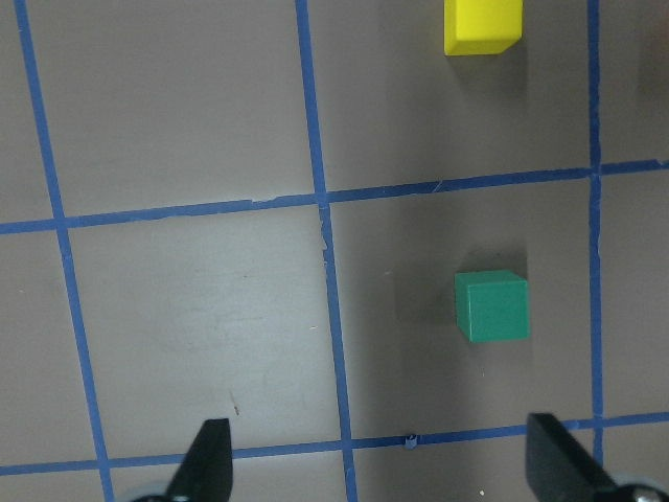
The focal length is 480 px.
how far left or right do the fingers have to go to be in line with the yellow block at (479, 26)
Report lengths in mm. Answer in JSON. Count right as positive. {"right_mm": 92}
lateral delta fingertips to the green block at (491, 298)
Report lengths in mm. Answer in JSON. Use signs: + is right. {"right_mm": 111}
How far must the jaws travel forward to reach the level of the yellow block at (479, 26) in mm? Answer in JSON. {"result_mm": 228}
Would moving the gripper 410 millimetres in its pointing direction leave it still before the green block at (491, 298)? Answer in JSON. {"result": false}
